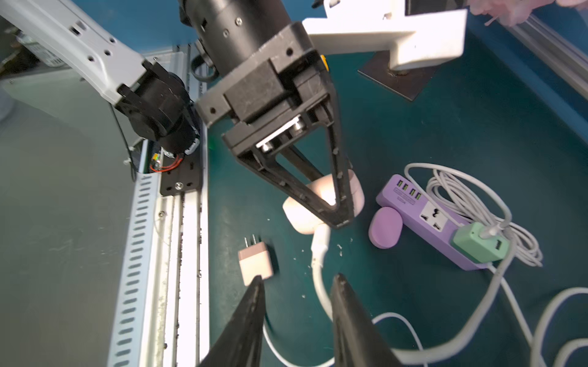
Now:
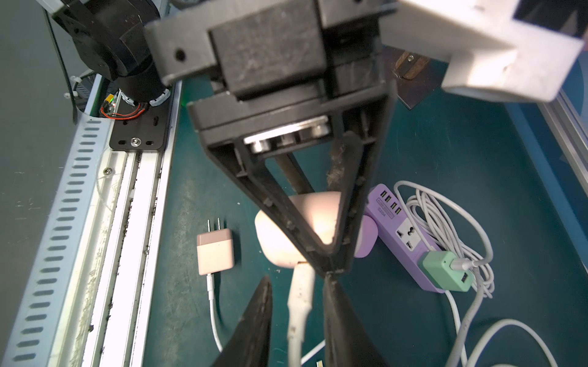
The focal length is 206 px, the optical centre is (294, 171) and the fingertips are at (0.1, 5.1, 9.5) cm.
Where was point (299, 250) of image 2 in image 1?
[314, 214]
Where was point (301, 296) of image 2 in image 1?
[320, 242]
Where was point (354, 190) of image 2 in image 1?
[334, 159]
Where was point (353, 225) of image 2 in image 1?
[344, 184]
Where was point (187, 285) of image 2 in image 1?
[236, 298]
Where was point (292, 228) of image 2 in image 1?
[303, 198]
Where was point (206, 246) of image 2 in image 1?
[247, 260]
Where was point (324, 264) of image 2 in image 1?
[334, 219]
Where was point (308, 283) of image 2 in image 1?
[325, 233]
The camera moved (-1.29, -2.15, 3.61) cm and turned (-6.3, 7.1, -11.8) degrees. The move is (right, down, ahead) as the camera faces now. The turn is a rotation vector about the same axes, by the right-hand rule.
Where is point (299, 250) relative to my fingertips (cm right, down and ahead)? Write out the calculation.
Same point in image 1: (314, 214)
Lens distortion: small
Without the rotation = (314, 214) rotated by (6.3, -7.1, 11.8) degrees = (282, 191)
Parallax in y = 191 - 250 = -59 px
Pixels from centre = 191 - 171 = 20 px
Depth = (focal length * move down - pixels from centre * move ahead) / parallax = (206 * (-2.15) - 20 * 3.61) / (-59) = (-442.9 - 72.2) / (-59) = -515.1 / (-59) = 8.7 cm
Right of the camera: about 0.2 cm
Down from the camera: about 3.1 cm
Offset = (right, down, depth) - fingertips = (0.2, 3.1, 8.7) - (0.1, 5.1, 9.5) = (0.1, -2.0, -0.8) cm
Would the fingertips close on that exact spot? no
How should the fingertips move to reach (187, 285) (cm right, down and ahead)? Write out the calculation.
Same point in image 1: (236, 298)
Lens distortion: small
Without the rotation = (236, 298) rotated by (6.3, -7.1, 11.8) degrees = (189, 257)
Parallax in y = 257 - 285 = -28 px
Pixels from centre = 257 - 171 = 86 px
Depth = (focal length * move down - pixels from centre * move ahead) / parallax = (206 * (-2.15) - 86 * 3.61) / (-28) = (-442.9 - 310.46) / (-28) = -753.36 / (-28) = 26.9 cm
Right of the camera: about -14.0 cm
Down from the camera: about 13.9 cm
Offset = (right, down, depth) - fingertips = (-14.0, 13.9, 26.9) - (0.1, 5.1, 9.5) = (-14.1, 8.8, 17.4) cm
Would the fingertips close on that exact spot? no
